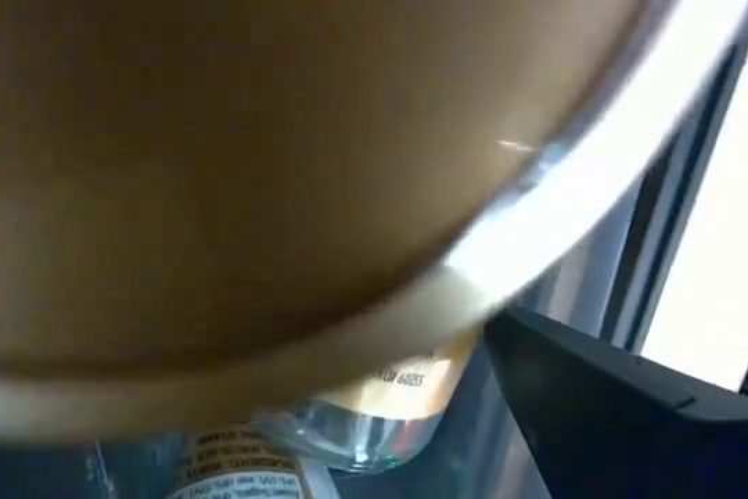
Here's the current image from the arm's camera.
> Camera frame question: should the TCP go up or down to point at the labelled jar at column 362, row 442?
down
